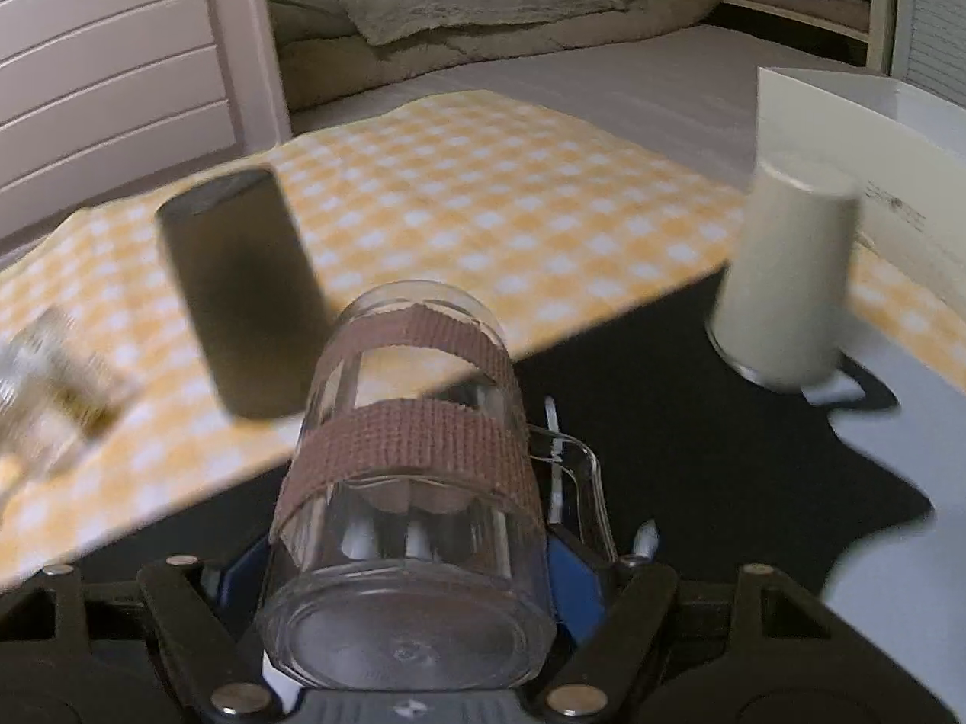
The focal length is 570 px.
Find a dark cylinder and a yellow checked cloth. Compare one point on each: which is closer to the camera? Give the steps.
Dark cylinder: at (241, 293), depth: about 24.6 cm
Yellow checked cloth: at (486, 201), depth: about 42.8 cm
Comparison: 24.6 < 42.8
Closer to the camera: dark cylinder
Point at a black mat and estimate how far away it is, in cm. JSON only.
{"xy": [715, 455], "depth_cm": 22.8}
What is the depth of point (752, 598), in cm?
7.8
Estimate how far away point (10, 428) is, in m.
0.269
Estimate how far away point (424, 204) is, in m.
0.437
